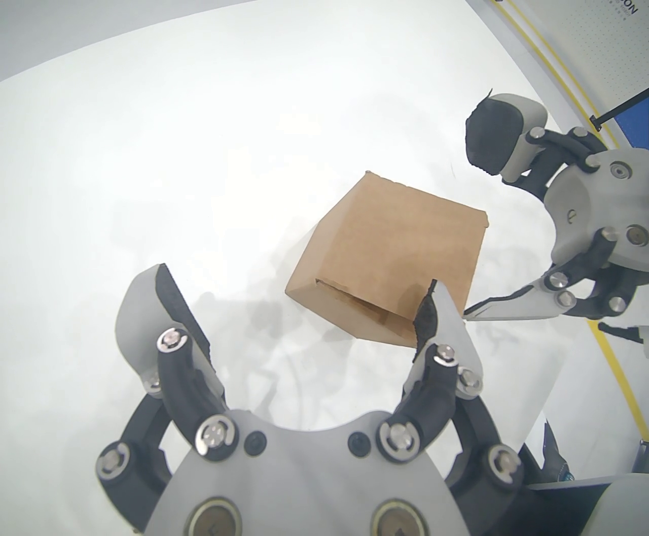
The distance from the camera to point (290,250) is twenty-one centimetres.
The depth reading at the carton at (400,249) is thirteen centimetres.
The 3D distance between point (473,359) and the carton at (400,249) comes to seven centimetres.
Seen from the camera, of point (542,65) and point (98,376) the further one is point (542,65).
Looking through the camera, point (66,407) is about fifteen centimetres away.
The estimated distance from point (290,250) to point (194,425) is sixteen centimetres.
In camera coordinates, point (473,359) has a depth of eight centimetres.
